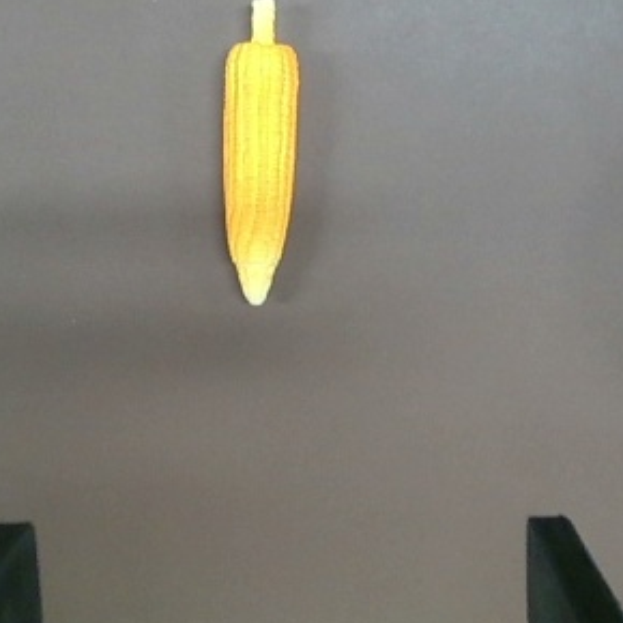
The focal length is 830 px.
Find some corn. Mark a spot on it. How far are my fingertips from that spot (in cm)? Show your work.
Where the fingertips would meet: at (285, 529), depth ~ 16.4 cm
Corn: at (261, 67), depth ~ 53.5 cm
Ahead = object depth - fingertip depth = 53.5 - 16.4 = 37.1 cm
Right of the fingertips ~ -4.0 cm
Down from the fingertips ~ -16.2 cm
Distance = sqrt(ahead**2 + right**2 + down**2) = sqrt(37.1**2 + (-4.0)**2 + (-16.2)**2) = 40.7 cm
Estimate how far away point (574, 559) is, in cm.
13.0
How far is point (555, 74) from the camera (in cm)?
57.3
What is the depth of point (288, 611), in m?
0.648
